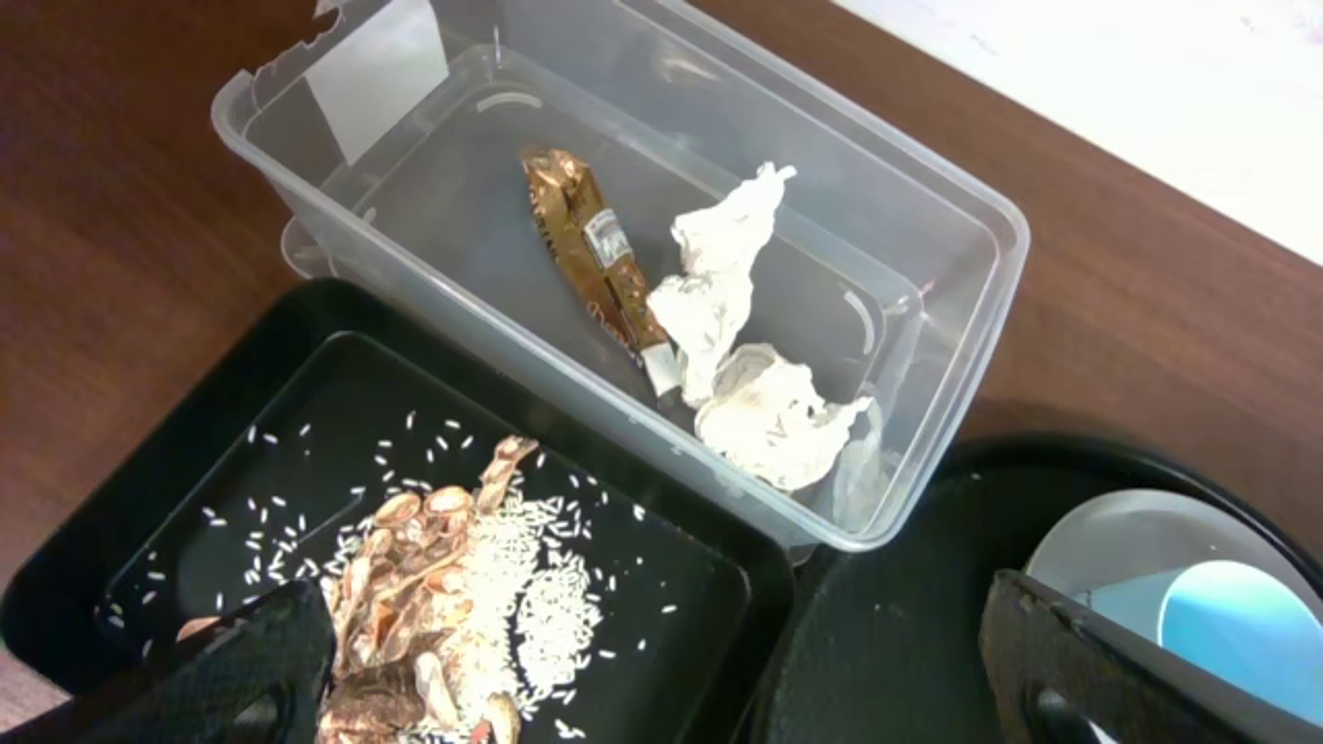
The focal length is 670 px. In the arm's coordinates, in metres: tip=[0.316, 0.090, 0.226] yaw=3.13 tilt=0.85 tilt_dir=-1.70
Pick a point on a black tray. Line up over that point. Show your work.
Black tray: at (337, 381)
Spot straight below the gripper: (586, 635)
Offset right in the picture ≈ -0.129 m
Offset up in the picture ≈ 0.116 m
Picture right, in the arm's axes = (cos(yaw), sin(yaw)) = (cos(3.13), sin(3.13)) = (-1.000, 0.012)
Picture up, in the arm's axes = (-sin(yaw), cos(yaw)) = (-0.012, -1.000)
Move = offset right × picture right + offset up × picture up = -0.129 × (-1.000, 0.012) + 0.116 × (-0.012, -1.000) = (0.128, -0.118) m
New position = tip + move = (0.316, 0.090) + (0.128, -0.118) = (0.444, -0.028) m
Distance to move = √(0.128² + (-0.118)²) = 0.174 m
Lined up before the move (within 0.02 m)? 0.174 ≥ 0.02, so no
